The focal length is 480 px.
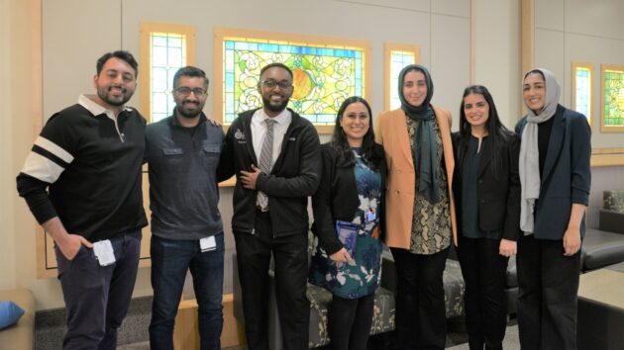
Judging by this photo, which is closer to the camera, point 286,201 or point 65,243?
point 65,243

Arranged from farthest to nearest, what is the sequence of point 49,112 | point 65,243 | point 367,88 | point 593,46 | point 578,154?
1. point 593,46
2. point 367,88
3. point 49,112
4. point 578,154
5. point 65,243

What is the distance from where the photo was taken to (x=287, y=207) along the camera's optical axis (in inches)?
87.0

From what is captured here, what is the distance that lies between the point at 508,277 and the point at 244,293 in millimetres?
1929

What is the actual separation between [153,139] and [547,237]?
189 cm

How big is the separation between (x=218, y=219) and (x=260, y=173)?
1.17ft

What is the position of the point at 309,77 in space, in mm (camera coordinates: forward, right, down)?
(3471, -18, -712)

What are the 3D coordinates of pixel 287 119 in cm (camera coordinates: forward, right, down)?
(228, -12, -27)

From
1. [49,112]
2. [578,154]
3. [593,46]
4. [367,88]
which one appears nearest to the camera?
[578,154]

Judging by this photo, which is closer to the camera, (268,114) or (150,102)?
(268,114)

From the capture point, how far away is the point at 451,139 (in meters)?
2.48

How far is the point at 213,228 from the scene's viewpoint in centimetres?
227

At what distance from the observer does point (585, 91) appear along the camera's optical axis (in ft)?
15.9

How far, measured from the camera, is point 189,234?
2195mm

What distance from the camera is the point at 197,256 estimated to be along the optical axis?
2.27 meters

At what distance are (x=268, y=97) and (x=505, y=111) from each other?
3119 mm

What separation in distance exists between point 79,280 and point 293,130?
1107 mm

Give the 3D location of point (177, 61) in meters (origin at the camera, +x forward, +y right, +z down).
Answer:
(3.04, -0.86, -0.72)

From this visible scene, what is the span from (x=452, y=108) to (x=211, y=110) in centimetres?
209

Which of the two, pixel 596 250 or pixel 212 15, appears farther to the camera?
pixel 596 250

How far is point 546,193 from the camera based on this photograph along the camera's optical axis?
7.38ft

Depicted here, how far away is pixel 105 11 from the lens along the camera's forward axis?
9.34 ft

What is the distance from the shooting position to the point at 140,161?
2.06 meters
